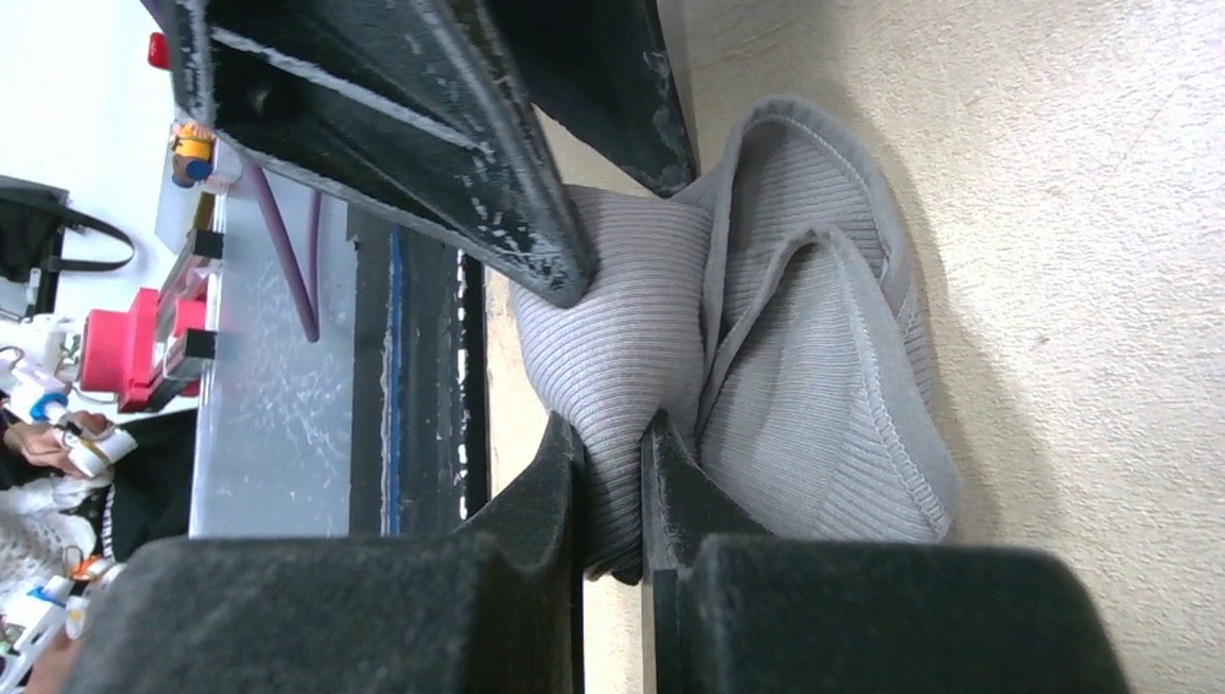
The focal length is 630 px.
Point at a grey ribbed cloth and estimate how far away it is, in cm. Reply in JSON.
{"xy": [741, 326], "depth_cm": 15.0}
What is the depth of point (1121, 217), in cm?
10.0
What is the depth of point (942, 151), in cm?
12.2
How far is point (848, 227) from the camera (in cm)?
13.4
